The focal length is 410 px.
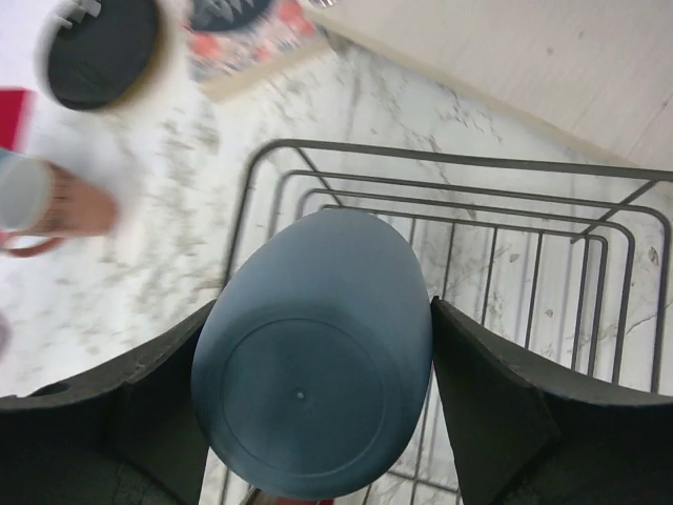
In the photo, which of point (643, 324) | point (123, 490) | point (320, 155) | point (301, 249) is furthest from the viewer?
point (320, 155)

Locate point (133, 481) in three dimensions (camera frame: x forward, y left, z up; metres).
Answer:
(0.077, 0.038, -0.043)

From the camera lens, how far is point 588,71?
0.847 ft

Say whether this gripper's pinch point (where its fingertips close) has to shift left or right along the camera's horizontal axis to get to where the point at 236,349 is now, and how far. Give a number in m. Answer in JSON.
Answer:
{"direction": "left", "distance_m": 0.021}

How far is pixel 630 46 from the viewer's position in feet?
0.831

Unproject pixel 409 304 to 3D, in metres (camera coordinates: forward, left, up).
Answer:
(0.109, -0.020, -0.014)

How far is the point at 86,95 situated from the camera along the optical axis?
43.1 cm

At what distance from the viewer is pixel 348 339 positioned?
0.091m

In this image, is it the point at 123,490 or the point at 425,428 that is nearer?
the point at 123,490

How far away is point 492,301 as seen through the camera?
0.315m

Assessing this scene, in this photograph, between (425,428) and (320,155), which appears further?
(320,155)

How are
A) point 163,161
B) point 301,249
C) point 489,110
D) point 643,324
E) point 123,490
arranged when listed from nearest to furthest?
point 123,490, point 301,249, point 643,324, point 489,110, point 163,161

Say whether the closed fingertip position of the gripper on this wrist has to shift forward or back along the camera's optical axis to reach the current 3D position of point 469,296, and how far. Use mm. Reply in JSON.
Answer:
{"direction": "forward", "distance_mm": 171}

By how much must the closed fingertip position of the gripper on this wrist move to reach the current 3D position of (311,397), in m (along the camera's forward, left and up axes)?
(-0.055, 0.003, -0.012)

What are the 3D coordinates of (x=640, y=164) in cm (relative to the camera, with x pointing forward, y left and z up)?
(24.3, -18.3, 5.3)

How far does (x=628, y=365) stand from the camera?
0.934 ft

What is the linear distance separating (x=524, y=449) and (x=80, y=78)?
52.7cm

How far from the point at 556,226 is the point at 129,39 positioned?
17.86 inches

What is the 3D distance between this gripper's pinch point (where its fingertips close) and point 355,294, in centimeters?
5.4

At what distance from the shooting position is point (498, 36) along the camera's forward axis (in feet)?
0.909

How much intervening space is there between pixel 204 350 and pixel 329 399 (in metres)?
0.032

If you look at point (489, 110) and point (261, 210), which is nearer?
point (489, 110)

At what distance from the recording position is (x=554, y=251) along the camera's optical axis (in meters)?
0.308

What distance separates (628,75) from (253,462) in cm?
29.9

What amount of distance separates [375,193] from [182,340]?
269mm

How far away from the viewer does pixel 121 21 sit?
0.438m

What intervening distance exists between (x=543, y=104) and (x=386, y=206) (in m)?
0.137
